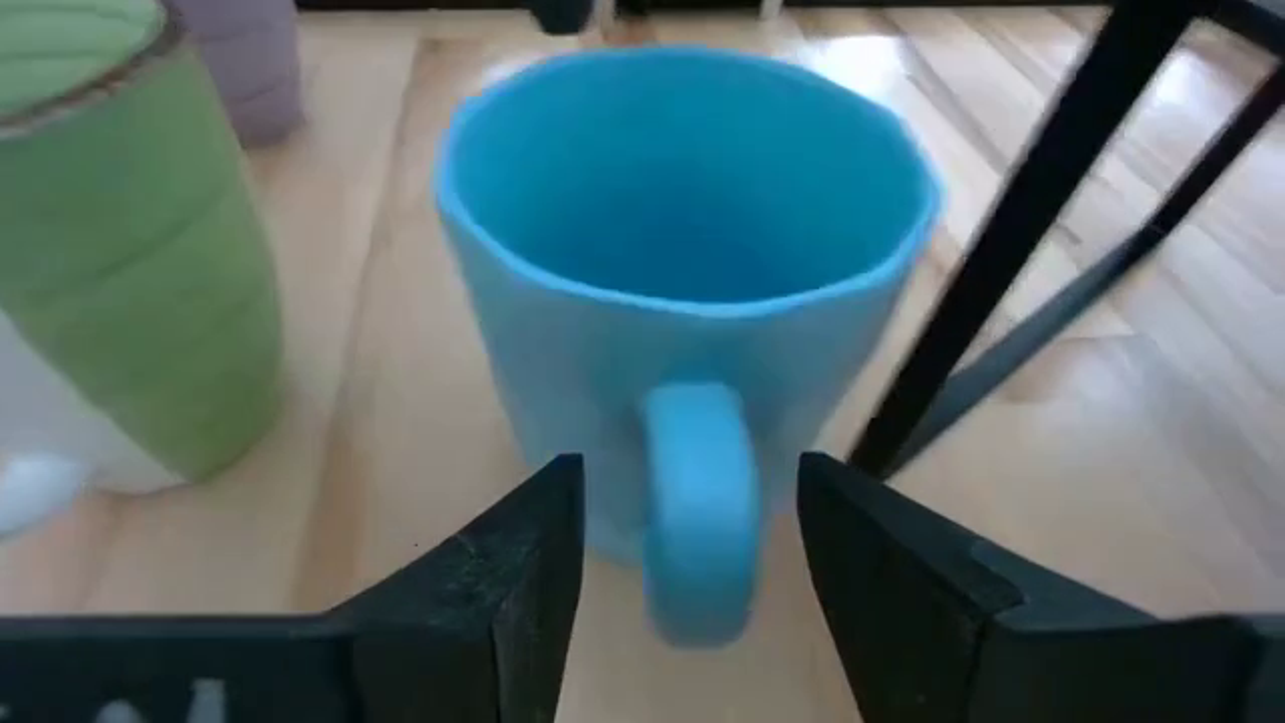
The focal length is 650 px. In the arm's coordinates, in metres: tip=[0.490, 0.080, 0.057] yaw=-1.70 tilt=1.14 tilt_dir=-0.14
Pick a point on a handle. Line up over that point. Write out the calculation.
Handle: at (699, 501)
Going straight down, the gripper lands at: (700, 476)
Gap right in the image ≈ -0.002 m
Gap up in the image ≈ -0.015 m
Image right, in the arm's axes = (cos(yaw), sin(yaw)) = (cos(-1.70), sin(-1.70)) = (-0.129, -0.992)
Image up, in the arm's axes = (-sin(yaw), cos(yaw)) = (0.992, -0.129)
Move = gap right · image right + gap up · image up = -0.002 · (-0.129, -0.992) + (-0.015) · (0.992, -0.129) = (-0.015, 0.004) m
Goal = tip + move = (0.490, 0.080) + (-0.015, 0.004) = (0.475, 0.084) m
Length of the move = √((-0.015)² + 0.004²) = 0.016 m
Lined up to begin with (within 0.02 m)? 0.016 < 0.02, so yes
